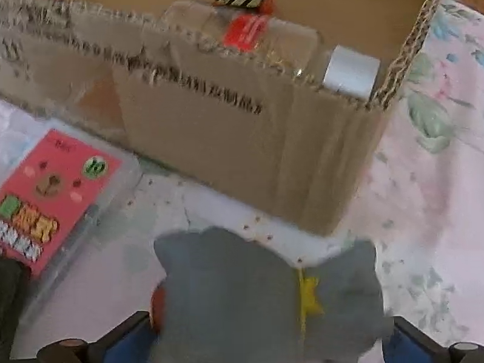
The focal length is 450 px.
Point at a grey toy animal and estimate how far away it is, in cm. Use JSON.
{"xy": [237, 314], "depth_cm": 12.1}
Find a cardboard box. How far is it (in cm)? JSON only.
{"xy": [92, 57], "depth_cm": 15.2}
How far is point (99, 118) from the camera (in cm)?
18.3
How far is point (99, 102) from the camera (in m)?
0.174
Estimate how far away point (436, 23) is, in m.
0.287
